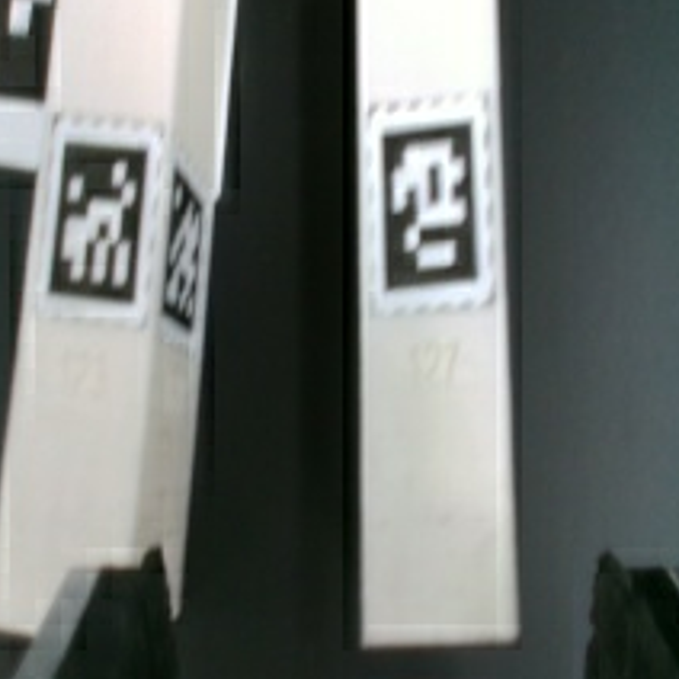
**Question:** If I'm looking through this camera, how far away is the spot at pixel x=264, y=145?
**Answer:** 14.6 centimeters

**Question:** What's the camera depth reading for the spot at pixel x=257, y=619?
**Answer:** 13.3 centimeters

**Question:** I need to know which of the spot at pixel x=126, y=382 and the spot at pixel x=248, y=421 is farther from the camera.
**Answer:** The spot at pixel x=248, y=421

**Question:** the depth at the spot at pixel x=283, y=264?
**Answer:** 14.2 centimeters

